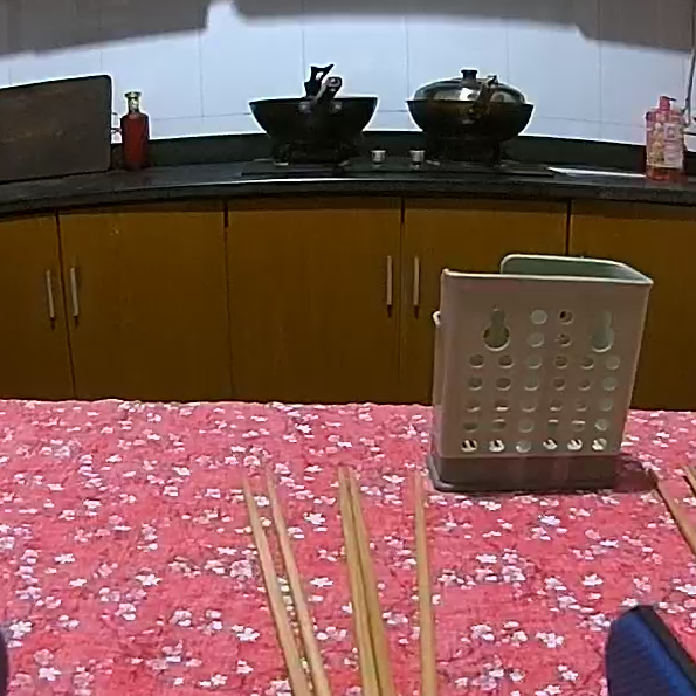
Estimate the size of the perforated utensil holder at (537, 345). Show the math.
Actual span ≈ 15.9 cm
Opposite edges: (534, 489), (546, 256)
Span in pixels = √((546 − 534)² + (489 − 256)²) = 233 px
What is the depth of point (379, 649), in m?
0.315
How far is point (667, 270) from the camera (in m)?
1.548
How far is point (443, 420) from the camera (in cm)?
45.4
